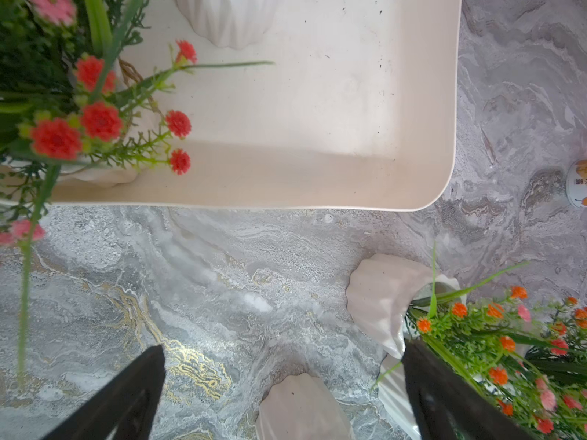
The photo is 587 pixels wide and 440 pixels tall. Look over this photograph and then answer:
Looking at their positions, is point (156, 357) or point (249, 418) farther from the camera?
point (249, 418)

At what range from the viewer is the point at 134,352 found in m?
0.22

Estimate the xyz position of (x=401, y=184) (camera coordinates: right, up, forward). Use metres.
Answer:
(0.115, 0.035, 0.269)

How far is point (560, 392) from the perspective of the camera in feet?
0.61

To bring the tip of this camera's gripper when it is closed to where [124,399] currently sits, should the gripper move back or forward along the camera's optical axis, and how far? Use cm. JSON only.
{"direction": "back", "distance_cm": 2.6}

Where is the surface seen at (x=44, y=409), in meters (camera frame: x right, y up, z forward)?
(-0.208, -0.148, 0.201)

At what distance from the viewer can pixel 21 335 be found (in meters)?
0.19

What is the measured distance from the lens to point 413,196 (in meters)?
0.24

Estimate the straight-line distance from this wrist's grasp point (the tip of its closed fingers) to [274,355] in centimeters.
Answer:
19.3

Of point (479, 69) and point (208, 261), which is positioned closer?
point (208, 261)

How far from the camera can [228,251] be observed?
0.24m

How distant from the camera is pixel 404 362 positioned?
9.9 cm

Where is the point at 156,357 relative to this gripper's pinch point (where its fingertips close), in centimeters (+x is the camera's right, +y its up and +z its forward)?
(-4.6, 0.2, -0.8)

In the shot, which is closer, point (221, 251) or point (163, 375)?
point (163, 375)

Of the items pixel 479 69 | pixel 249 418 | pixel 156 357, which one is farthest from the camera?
pixel 479 69

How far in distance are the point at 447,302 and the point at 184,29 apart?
0.30 meters

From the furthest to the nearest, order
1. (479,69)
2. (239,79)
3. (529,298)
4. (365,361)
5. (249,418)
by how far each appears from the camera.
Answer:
(529,298), (479,69), (365,361), (249,418), (239,79)

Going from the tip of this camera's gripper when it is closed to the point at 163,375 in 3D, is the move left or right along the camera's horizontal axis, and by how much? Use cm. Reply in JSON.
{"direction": "left", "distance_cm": 4.7}

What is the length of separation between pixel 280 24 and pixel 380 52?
12.0 centimetres

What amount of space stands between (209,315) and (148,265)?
7.3 cm

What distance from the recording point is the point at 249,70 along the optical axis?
0.24 m

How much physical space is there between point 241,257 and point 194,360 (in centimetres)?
10.2

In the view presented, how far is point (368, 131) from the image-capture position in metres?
0.28

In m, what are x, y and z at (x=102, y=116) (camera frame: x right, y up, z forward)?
(-0.052, 0.026, 0.065)

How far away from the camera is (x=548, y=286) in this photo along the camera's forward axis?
41.5cm

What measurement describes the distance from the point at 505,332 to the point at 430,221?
180mm

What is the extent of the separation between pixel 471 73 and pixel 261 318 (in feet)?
1.30
